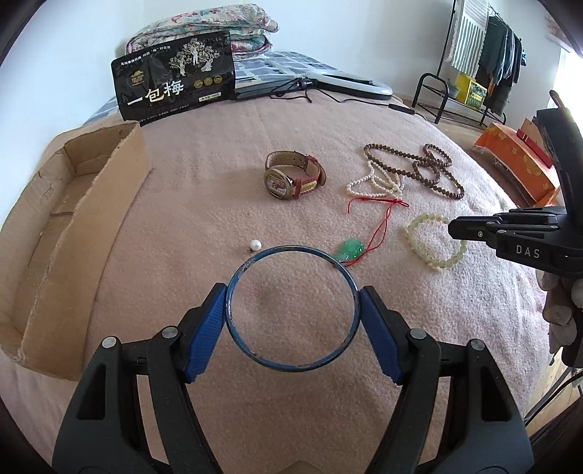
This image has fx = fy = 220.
[INFO] the loose pearl @ (x=255, y=244) depth: 6.6 inches
[INFO] lens-to-spot at (x=223, y=296) distance: 4.1 inches
[INFO] the spot at (x=406, y=86) farther than the spot at (x=302, y=326) by: 57.8 inches
